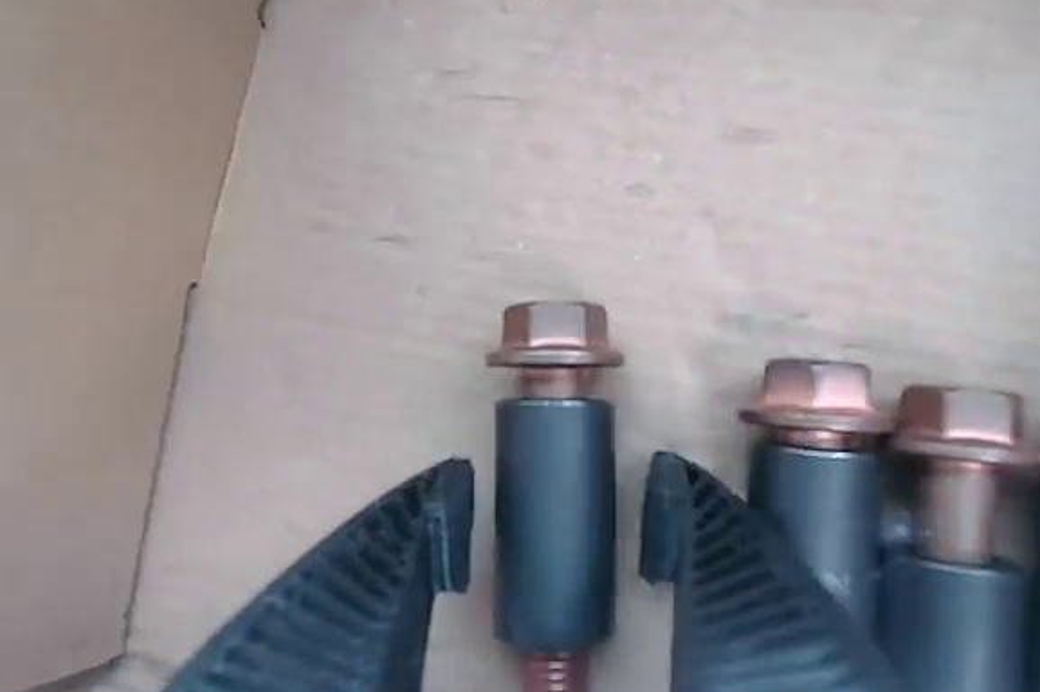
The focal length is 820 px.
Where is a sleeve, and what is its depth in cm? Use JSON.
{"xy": [554, 543], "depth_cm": 12.5}
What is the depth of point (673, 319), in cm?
14.6
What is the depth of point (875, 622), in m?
0.119
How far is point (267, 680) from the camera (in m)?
0.083
